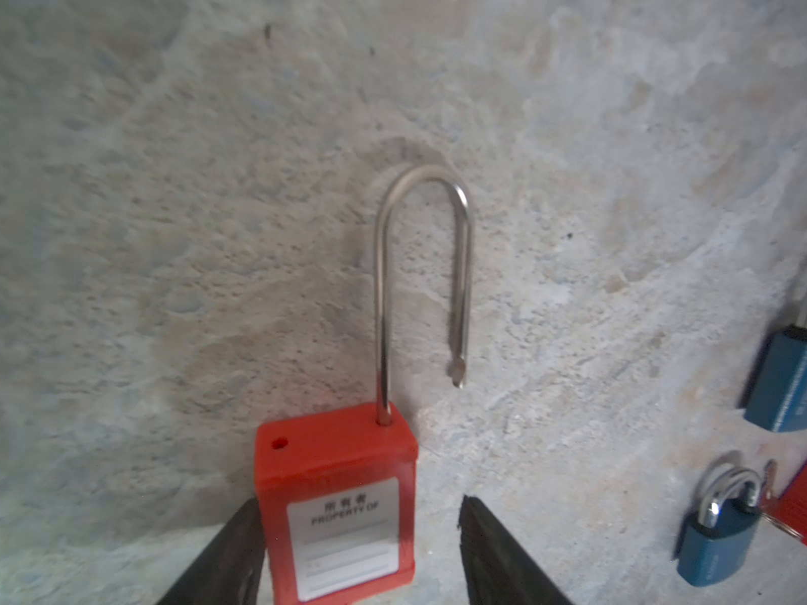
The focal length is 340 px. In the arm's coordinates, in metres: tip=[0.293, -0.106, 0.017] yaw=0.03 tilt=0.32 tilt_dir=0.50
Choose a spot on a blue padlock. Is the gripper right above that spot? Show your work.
Blue padlock: pixel (718, 532)
Spot straight below the gripper: (360, 517)
Error right in the image ~ 0.183 m
Error up in the image ~ -0.066 m
Image right, in the arm's axes = (cos(yaw), sin(yaw)) = (cos(0.03), sin(0.03)) = (1.000, 0.030)
Image up, in the arm's axes = (-sin(yaw), cos(yaw)) = (-0.030, 1.000)
Move = error right * image right + error up * image up = 0.183 * (1.000, 0.030) + (-0.066) * (-0.030, 1.000) = (0.185, -0.061) m
New position = tip + move = (0.293, -0.106) + (0.185, -0.061) = (0.478, -0.167) m
Distance to move = sqrt(0.185**2 + (-0.061)**2) = 0.195 m
Lined up (within 0.02 m)? 0.195 >= 0.02, so no
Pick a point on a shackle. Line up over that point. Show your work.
Shackle: pixel (422, 173)
Spot straight below the gripper: (360, 517)
Error right in the image ~ 0.019 m
Error up in the image ~ 0.083 m
Image right, in the arm's axes = (cos(yaw), sin(yaw)) = (cos(0.03), sin(0.03)) = (1.000, 0.030)
Image up, in the arm's axes = (-sin(yaw), cos(yaw)) = (-0.030, 1.000)
Move = error right * image right + error up * image up = 0.019 * (1.000, 0.030) + 0.083 * (-0.030, 1.000) = (0.017, 0.084) m
New position = tip + move = (0.293, -0.106) + (0.017, 0.084) = (0.310, -0.022) m
Distance to move = sqrt(0.017**2 + 0.084**2) = 0.086 m
Lined up before the move (within 0.02 m)? 0.086 >= 0.02, so no
